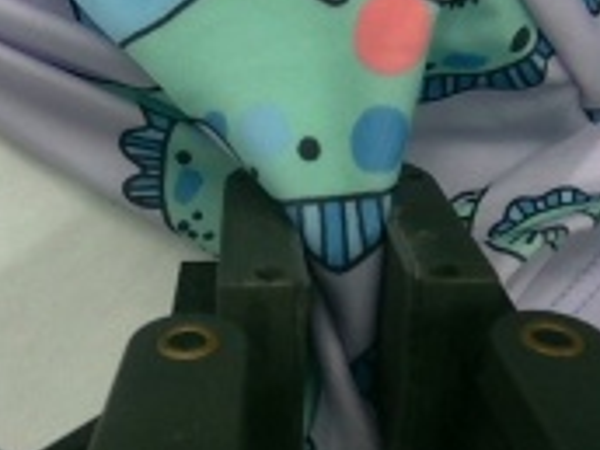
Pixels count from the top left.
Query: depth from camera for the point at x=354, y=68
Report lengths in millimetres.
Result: around 79 mm
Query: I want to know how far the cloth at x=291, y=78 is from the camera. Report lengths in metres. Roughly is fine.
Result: around 0.08 m
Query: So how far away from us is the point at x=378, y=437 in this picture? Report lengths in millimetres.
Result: around 88 mm
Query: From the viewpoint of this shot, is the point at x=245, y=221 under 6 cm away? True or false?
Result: false
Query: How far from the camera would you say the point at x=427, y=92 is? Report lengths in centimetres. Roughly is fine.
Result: around 9 cm
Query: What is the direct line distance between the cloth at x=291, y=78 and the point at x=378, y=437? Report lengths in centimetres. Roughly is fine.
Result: around 4 cm
